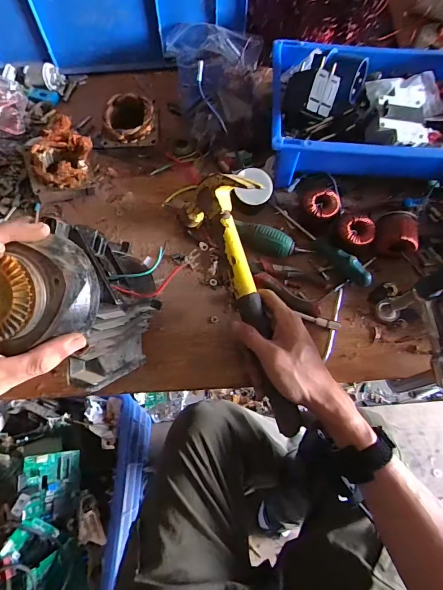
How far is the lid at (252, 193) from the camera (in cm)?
47.2
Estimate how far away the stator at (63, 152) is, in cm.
49.5
